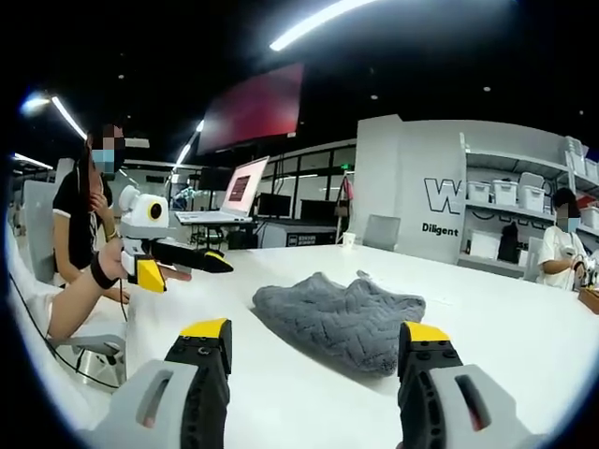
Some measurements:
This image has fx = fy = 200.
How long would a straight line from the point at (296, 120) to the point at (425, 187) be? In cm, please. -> 242.1 centimetres
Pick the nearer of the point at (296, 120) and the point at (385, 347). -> the point at (385, 347)
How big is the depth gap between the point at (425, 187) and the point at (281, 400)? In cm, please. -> 221.3 centimetres
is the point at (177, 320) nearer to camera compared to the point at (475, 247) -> yes
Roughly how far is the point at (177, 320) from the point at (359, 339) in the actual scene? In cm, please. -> 26.1 centimetres
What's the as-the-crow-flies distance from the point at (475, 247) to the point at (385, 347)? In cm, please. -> 215.6 centimetres
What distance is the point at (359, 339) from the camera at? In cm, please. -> 19.1 centimetres
